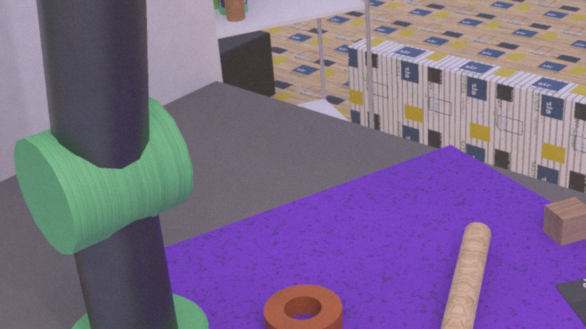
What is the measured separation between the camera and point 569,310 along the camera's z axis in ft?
2.480

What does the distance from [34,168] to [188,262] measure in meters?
0.272

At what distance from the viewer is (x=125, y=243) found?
643 mm

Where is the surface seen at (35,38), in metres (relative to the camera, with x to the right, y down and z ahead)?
(-0.292, -0.143, 1.022)

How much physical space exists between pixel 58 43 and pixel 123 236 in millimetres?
157

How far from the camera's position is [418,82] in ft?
7.696

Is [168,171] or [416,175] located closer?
[168,171]

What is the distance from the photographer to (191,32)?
47.16 inches

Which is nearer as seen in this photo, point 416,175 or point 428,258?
point 428,258

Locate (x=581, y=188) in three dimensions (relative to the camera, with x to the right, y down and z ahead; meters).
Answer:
(0.685, 0.058, 2.138)

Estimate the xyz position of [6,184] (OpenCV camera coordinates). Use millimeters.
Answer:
(-328, 23, 1032)

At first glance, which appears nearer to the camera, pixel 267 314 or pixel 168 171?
pixel 168 171

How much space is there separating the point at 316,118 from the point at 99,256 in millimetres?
522

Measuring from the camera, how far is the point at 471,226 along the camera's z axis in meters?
0.836

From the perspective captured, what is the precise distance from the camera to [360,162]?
101.5 cm

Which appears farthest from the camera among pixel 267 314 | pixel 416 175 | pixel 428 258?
pixel 416 175

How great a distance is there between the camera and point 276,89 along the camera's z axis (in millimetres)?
2884

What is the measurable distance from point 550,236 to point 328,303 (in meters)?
0.239

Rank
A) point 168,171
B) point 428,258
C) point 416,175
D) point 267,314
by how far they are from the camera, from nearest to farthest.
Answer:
point 168,171 < point 267,314 < point 428,258 < point 416,175

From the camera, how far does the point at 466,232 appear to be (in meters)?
0.831

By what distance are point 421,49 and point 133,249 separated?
72.55 inches

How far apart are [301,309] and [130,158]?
240 mm

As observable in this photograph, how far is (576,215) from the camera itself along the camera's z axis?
2.725ft
